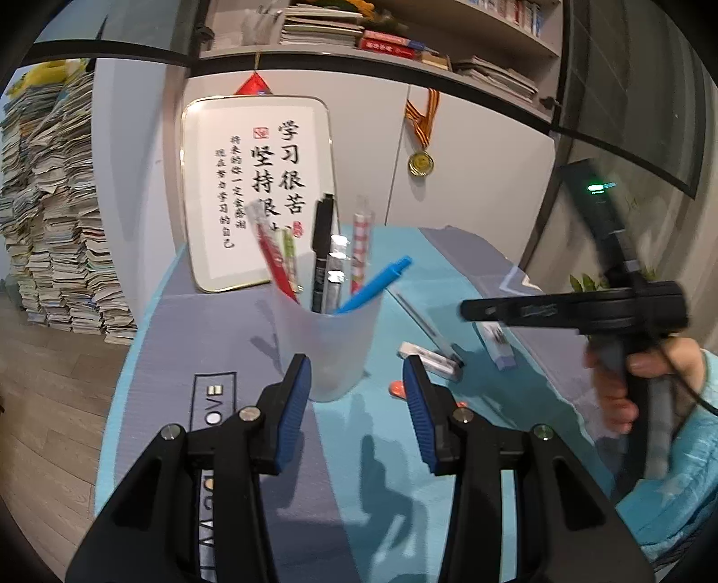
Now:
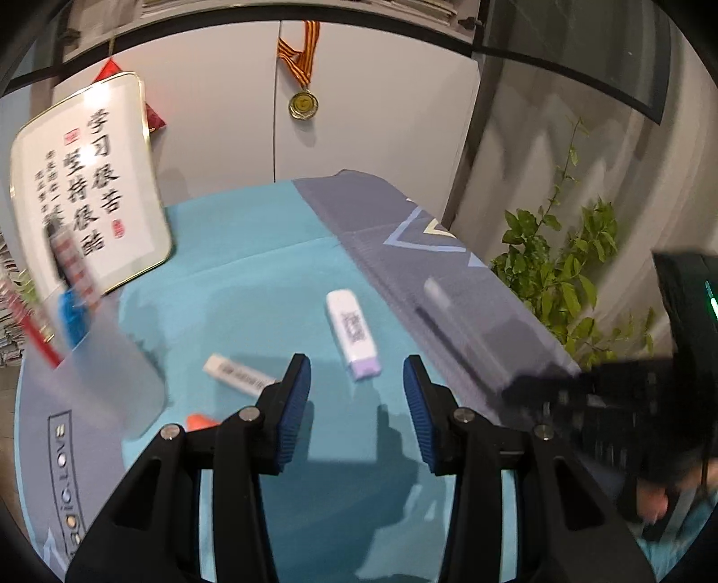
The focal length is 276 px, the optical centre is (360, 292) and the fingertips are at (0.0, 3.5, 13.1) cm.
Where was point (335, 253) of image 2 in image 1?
[470, 291]
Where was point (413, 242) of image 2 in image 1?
[517, 290]
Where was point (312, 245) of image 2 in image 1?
[451, 281]
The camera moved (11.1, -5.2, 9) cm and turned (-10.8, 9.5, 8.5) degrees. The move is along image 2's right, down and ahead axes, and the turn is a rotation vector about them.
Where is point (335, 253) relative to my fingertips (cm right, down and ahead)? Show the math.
Match in image 1: (470, 291)
Lens distortion: too large to triangulate
Estimated depth ≈ 29.2 cm
Right of the camera = (x − centre x) × depth ÷ focal length = (335 − 360) × 29.2 ÷ 276 = -2.6 cm
Down from the camera = (y − centre y) × depth ÷ focal length = (253 − 292) × 29.2 ÷ 276 = -4.1 cm
From the fingertips = (right, down, depth) − fingertips = (-2.6, -4.1, 29.2) − (0.0, 3.5, 13.1) = (-2.6, -7.6, 16.1) cm
Between the fingers? no
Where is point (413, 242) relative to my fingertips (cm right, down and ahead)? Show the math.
Match in image 1: (517, 290)
Lens distortion: too large to triangulate
Estimated depth ≈ 32.7 cm
Right of the camera ≈ 6.5 cm
Down from the camera ≈ -6.1 cm
From the fingertips = (right, down, depth) − fingertips = (6.5, -6.1, 32.7) − (0.0, 3.5, 13.1) = (6.5, -9.6, 19.6) cm
Between the fingers? no
